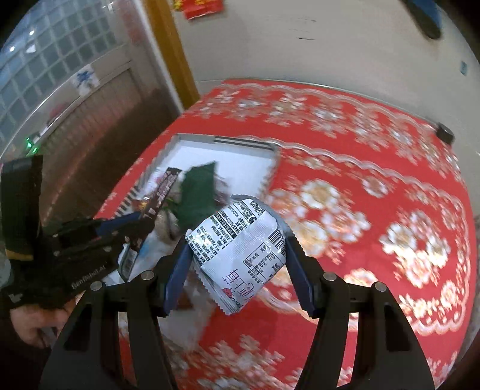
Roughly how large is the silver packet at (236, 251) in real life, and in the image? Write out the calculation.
True size ≈ 6.3 cm
Opposite edges: (201, 281), (279, 216)
Apparent size = √((279 − 201)² + (281 − 216)²) = 102 px
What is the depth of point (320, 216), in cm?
24.5
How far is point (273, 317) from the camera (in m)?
0.184
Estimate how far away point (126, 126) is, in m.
0.523
